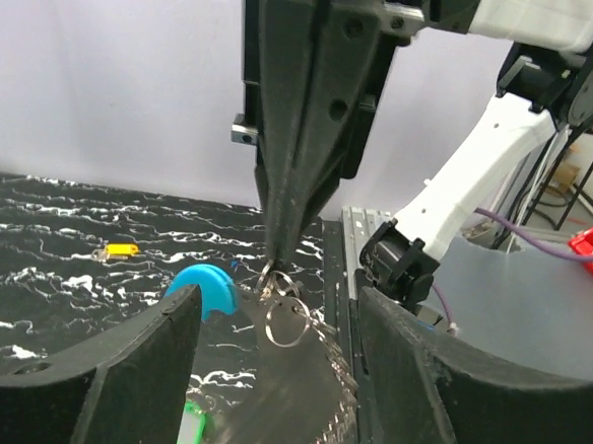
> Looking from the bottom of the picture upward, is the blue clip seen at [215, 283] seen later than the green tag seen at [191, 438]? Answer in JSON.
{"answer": "yes"}
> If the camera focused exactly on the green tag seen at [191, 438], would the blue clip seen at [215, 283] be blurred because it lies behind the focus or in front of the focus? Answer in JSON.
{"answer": "in front of the focus"}
